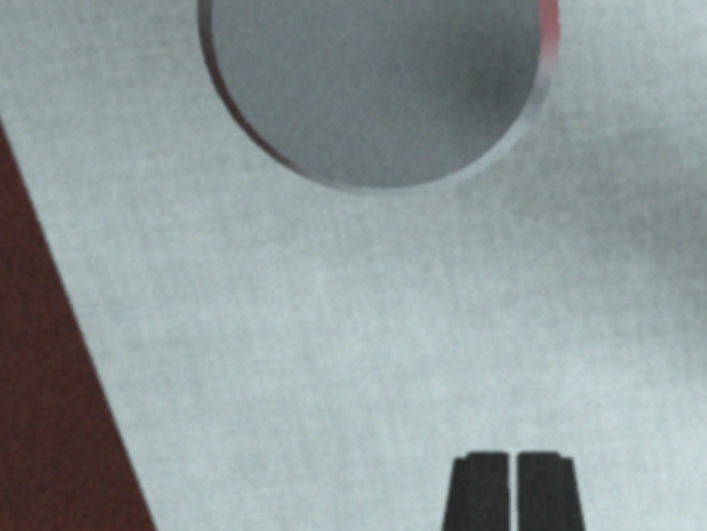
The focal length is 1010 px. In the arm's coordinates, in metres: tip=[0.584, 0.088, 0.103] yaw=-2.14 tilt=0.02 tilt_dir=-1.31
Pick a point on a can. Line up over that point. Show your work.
Can: at (385, 4)
Going straight down, the gripper lands at: (505, 84)
Offset right in the image ≈ -0.024 m
Offset up in the image ≈ 0.055 m
Image right, in the arm's axes = (cos(yaw), sin(yaw)) = (cos(-2.14), sin(-2.14)) = (-0.539, -0.842)
Image up, in the arm's axes = (-sin(yaw), cos(yaw)) = (0.842, -0.539)
Move = offset right · image right + offset up · image up = -0.024 · (-0.539, -0.842) + 0.055 · (0.842, -0.539) = (0.059, -0.009) m
Goal = tip + move = (0.584, 0.088) + (0.059, -0.009) = (0.643, 0.079) m
Length of the move = √(0.059² + (-0.009)²) = 0.060 m
Lined up to begin with (within 0.02 m)? 0.060 ≥ 0.02, so no
